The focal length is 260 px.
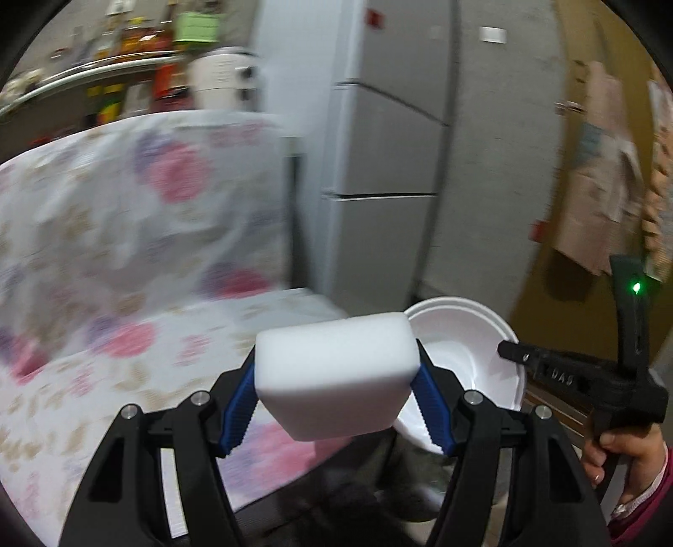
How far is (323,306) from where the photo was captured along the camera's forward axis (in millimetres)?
444

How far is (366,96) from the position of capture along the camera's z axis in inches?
18.13

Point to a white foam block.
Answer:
[336,374]

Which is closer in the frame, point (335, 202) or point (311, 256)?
point (335, 202)

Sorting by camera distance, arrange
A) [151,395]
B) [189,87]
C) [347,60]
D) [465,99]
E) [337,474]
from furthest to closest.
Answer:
1. [465,99]
2. [189,87]
3. [347,60]
4. [151,395]
5. [337,474]

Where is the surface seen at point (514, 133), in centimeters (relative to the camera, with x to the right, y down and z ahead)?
(63.3, -53.5, 63.9)

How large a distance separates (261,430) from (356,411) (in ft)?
0.574

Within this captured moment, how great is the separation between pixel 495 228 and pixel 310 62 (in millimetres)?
824

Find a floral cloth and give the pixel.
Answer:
(105, 336)

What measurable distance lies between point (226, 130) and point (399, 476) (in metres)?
0.753

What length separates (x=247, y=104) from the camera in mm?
564

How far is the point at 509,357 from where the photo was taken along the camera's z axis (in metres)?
0.194

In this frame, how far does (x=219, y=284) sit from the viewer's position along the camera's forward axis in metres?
0.458

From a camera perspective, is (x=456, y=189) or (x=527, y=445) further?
(x=456, y=189)

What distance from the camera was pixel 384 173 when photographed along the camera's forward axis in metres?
0.622

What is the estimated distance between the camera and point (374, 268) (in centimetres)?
78.0

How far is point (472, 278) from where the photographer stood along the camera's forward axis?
947 millimetres

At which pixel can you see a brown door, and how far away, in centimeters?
(540, 298), 70.2 centimeters

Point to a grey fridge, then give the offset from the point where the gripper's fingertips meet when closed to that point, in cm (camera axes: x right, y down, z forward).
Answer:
(390,177), offset (14.8, -32.3, 51.7)

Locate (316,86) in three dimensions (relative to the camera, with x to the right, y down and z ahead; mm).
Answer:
(-46, -477, 490)

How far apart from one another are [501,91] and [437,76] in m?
0.272
